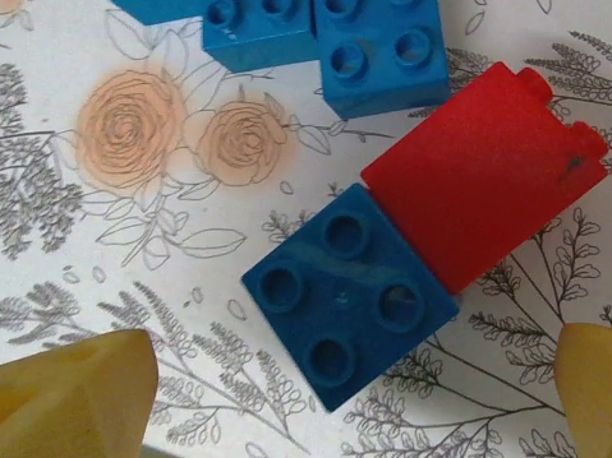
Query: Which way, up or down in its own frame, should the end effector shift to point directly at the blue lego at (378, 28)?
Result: up
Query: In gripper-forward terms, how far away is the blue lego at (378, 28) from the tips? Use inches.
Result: 2
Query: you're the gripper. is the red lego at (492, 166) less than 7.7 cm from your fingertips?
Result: Yes.
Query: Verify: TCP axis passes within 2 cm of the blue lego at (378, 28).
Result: No.
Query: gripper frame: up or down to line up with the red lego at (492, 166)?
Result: up
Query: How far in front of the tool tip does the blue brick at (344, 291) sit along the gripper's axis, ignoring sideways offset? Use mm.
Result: 6
